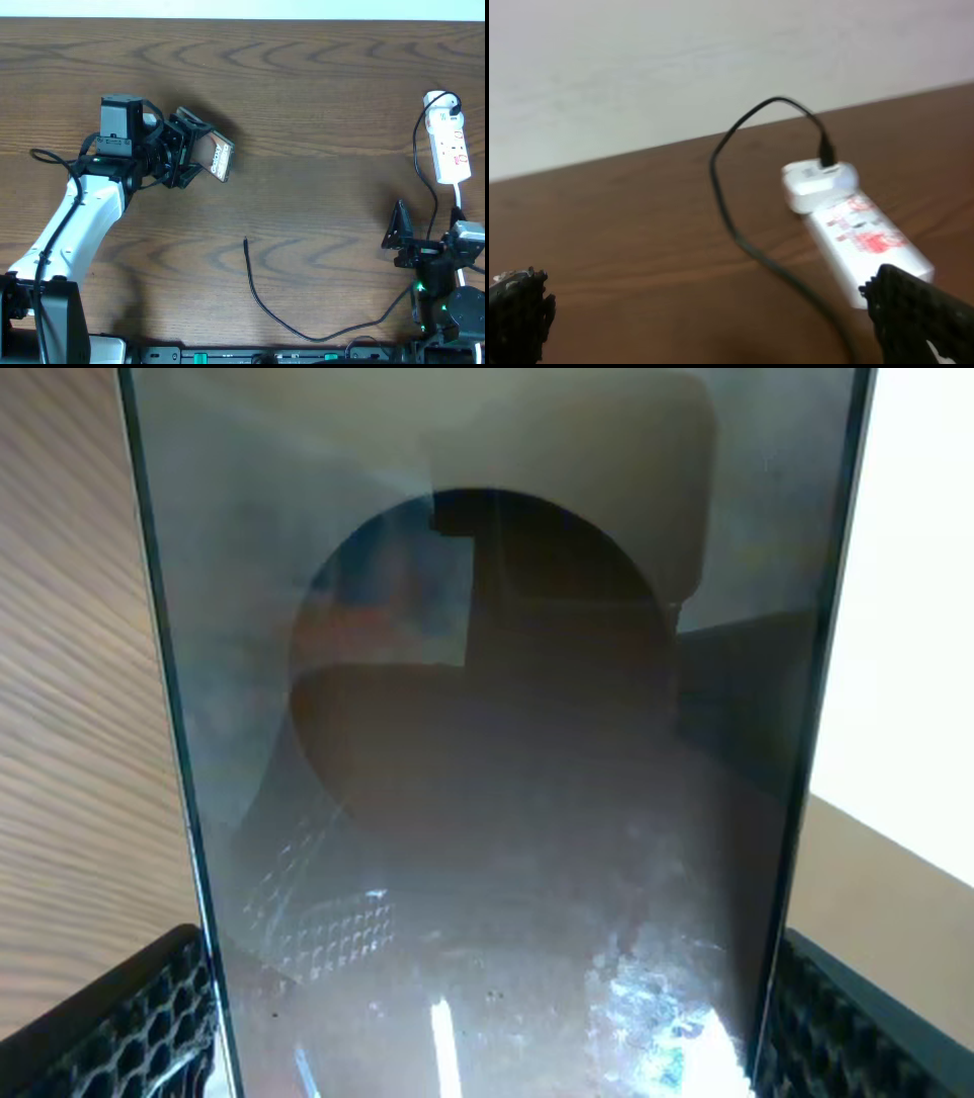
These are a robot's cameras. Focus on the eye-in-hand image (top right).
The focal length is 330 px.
The camera depth at pixel column 745, row 23 is 535 millimetres.
The camera is separated from pixel column 778, row 106 by 616 millimetres.
Out of pixel column 591, row 349 and pixel column 917, row 255, the one further from the camera is pixel column 917, row 255.
The distance of pixel column 745, row 23 from the socket near column 855, row 228 is about 384 millimetres.
In camera coordinates, the socket near column 855, row 228 has a depth of 318 millimetres.
From the viewpoint of this photo, pixel column 936, row 116 is 540 millimetres away.
In the real scene, pixel column 936, row 116 and pixel column 721, row 242 are separated by 410 millimetres, point to point.
